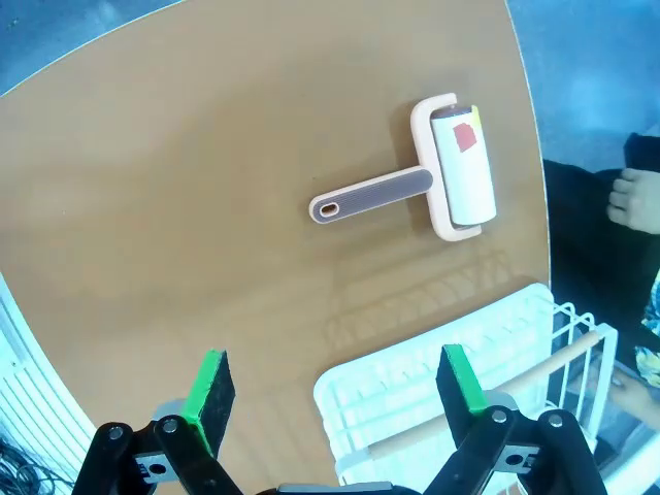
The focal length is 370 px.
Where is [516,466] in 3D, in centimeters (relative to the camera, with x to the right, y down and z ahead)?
(5.2, 5.9, 8.3)

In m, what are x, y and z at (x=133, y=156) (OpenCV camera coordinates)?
(-0.169, -0.084, 0.285)

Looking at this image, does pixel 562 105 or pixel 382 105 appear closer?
pixel 382 105

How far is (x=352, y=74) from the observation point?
0.304 meters

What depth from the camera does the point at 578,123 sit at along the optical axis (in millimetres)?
1276

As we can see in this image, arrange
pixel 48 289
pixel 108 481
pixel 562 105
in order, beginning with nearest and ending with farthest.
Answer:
pixel 108 481 < pixel 48 289 < pixel 562 105

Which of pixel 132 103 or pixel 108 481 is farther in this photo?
pixel 132 103

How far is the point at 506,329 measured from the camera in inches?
16.81

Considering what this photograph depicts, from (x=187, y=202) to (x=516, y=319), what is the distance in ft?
1.303

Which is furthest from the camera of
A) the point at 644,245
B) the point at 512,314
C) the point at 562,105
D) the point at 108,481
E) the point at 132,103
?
the point at 562,105

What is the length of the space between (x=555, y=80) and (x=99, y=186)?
1.574 metres

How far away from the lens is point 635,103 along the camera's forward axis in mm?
1310

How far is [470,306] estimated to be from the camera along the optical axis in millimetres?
406

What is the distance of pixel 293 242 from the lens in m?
0.339

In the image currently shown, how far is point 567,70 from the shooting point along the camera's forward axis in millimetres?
1197

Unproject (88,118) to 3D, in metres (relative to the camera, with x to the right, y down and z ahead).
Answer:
(-0.211, -0.118, 0.265)

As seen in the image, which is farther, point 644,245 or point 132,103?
point 644,245

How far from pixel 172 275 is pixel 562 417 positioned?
1.048 feet

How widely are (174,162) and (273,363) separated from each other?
8.64 inches

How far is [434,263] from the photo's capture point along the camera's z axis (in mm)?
377

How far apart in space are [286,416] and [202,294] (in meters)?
0.174

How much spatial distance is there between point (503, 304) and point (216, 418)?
387mm

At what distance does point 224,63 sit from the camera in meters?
0.279
